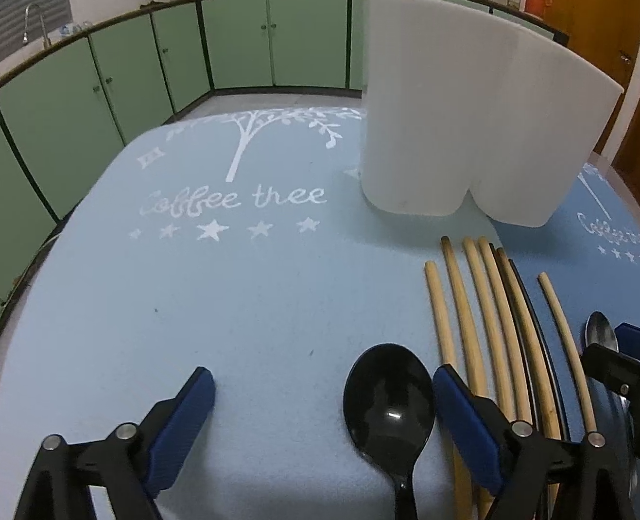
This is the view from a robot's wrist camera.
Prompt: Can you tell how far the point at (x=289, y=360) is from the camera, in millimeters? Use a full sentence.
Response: Along the camera's viewing axis, the point at (x=289, y=360) is 118 mm out.

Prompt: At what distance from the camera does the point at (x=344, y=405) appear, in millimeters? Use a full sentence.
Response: The range from the camera to the point at (x=344, y=405) is 98 mm.

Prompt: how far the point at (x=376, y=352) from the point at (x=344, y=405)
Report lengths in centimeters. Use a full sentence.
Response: The point at (x=376, y=352) and the point at (x=344, y=405) sit about 2 cm from each other.

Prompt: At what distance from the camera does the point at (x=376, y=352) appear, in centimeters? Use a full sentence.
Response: The range from the camera to the point at (x=376, y=352) is 10 cm.

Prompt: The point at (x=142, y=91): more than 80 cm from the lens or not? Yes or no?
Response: yes

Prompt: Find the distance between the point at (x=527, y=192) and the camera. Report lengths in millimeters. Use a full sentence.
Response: The distance from the camera to the point at (x=527, y=192) is 150 mm.

